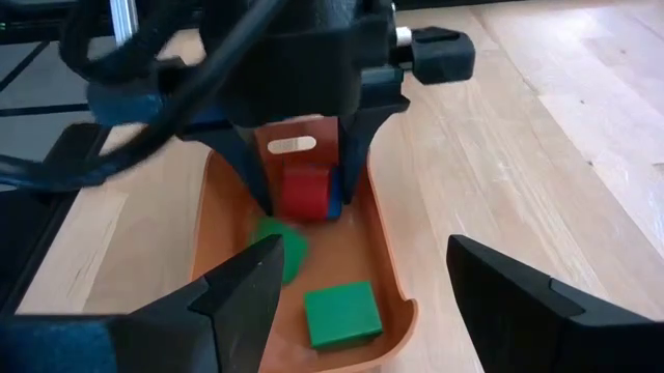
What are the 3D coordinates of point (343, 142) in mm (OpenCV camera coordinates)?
(5, -27, 200)

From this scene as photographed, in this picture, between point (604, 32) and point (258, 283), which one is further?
point (604, 32)

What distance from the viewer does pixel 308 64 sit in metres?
0.10

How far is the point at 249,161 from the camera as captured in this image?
18.5cm

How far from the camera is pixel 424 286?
0.693 feet

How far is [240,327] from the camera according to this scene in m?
0.07

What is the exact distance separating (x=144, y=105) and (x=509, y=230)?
0.23 meters

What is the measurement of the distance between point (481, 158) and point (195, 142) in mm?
250

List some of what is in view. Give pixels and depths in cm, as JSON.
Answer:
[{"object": "orange bowl", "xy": [385, 249], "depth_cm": 18.7}]

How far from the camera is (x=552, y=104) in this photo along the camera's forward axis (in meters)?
0.32

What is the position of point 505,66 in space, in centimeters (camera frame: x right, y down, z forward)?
(18.3, -13.0, 36.1)

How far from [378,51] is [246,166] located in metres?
0.10

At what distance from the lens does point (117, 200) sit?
267 millimetres

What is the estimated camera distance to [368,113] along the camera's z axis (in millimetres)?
174

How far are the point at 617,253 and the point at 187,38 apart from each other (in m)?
0.49

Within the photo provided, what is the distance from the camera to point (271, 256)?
0.09 m

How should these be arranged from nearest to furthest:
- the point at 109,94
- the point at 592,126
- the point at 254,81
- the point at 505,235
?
the point at 254,81, the point at 109,94, the point at 505,235, the point at 592,126

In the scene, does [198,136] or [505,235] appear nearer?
[198,136]
